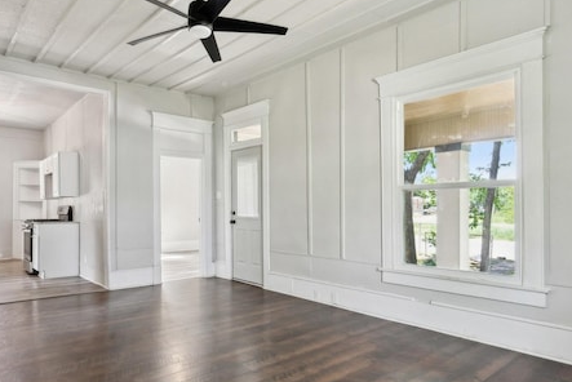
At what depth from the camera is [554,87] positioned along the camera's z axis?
3323 millimetres

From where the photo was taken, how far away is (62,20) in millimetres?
3984

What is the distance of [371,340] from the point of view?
3.51 meters

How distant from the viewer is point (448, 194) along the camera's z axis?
395 cm

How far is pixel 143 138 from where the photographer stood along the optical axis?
19.8 feet

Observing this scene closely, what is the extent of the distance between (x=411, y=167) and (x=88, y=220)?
5.08 meters

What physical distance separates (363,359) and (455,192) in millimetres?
1838

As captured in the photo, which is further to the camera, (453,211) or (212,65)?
(212,65)

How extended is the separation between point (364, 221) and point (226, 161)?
286 centimetres

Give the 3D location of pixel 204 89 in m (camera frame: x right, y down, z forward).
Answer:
(-1.35, -1.64, 6.46)

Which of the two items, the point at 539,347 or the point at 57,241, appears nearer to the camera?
the point at 539,347

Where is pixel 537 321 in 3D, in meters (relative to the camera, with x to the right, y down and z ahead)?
(1.99, 1.05, 3.26)

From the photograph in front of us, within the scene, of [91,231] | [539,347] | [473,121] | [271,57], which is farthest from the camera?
[91,231]

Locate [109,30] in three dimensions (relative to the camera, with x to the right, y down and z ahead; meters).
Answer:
(-1.93, -1.74, 4.25)

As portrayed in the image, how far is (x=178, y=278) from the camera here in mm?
6452

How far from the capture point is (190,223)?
36.2 feet

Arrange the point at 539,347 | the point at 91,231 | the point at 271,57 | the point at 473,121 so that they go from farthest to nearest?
the point at 91,231 → the point at 271,57 → the point at 473,121 → the point at 539,347

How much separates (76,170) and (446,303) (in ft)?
20.1

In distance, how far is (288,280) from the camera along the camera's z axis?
5296 mm

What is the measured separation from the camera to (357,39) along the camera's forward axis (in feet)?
15.2

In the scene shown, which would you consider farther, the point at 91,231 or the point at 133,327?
the point at 91,231

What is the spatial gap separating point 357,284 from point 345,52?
2.67 m

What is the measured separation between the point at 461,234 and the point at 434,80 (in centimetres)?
148
